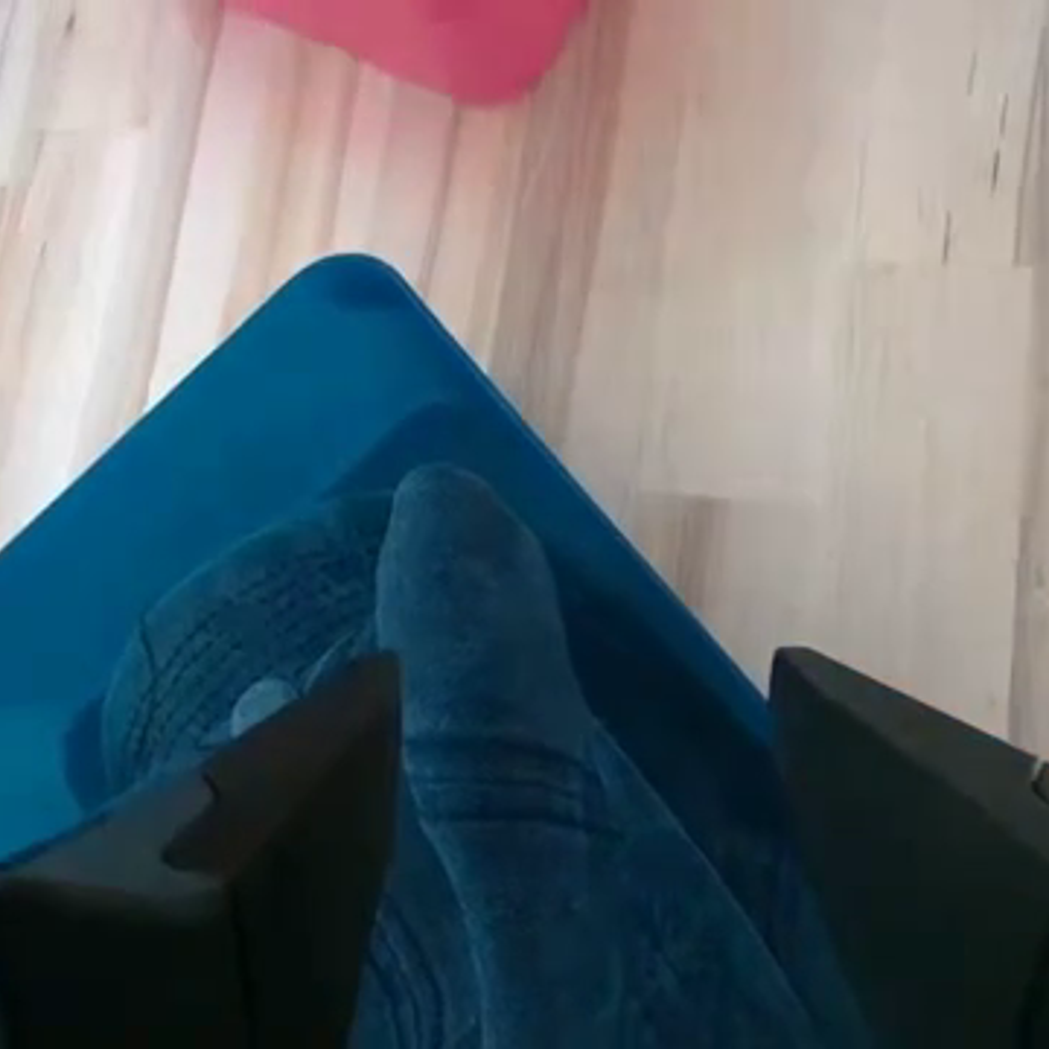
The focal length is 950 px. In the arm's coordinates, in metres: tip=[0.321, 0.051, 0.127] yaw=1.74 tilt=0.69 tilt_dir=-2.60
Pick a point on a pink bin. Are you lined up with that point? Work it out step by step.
Pink bin: pixel (476, 48)
Spot straight below the gripper: (706, 754)
Gap right in the picture ~ -0.048 m
Gap up in the picture ~ 0.191 m
Picture right, in the arm's axes = (cos(yaw), sin(yaw)) = (cos(1.74), sin(1.74)) = (-0.168, 0.986)
Picture up, in the arm's axes = (-sin(yaw), cos(yaw)) = (-0.986, -0.168)
Move = gap right * picture right + gap up * picture up = -0.048 * (-0.168, 0.986) + 0.191 * (-0.986, -0.168) = (-0.180, -0.079) m
Goal = tip + move = (0.321, 0.051) + (-0.180, -0.079) = (0.141, -0.028) m
Distance to move = sqrt((-0.180)**2 + (-0.079)**2) = 0.197 m
Lined up (within 0.02 m)? 0.197 >= 0.02, so no
